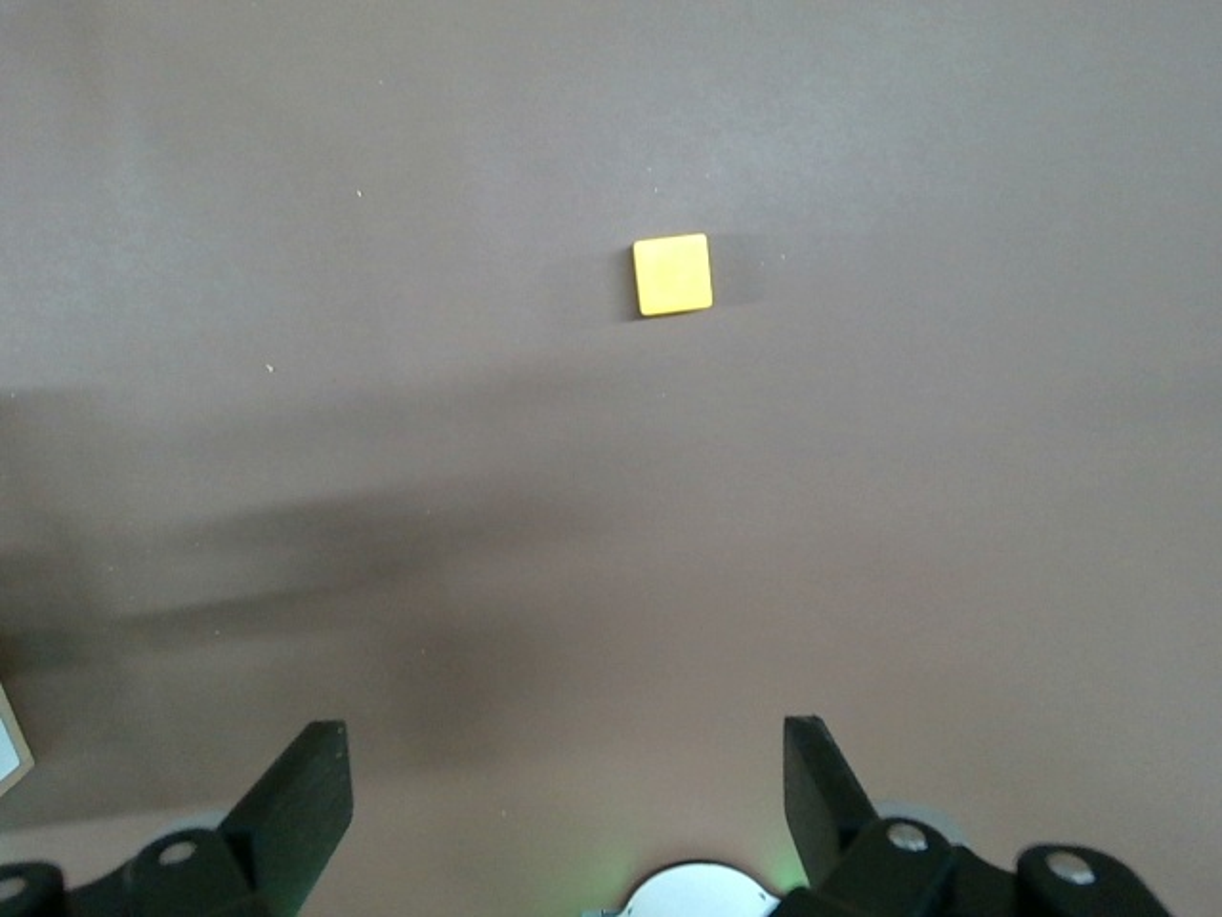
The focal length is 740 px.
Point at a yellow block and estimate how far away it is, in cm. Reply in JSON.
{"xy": [673, 266], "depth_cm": 50.8}
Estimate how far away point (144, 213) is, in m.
0.54
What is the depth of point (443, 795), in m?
0.67
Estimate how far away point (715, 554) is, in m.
0.61
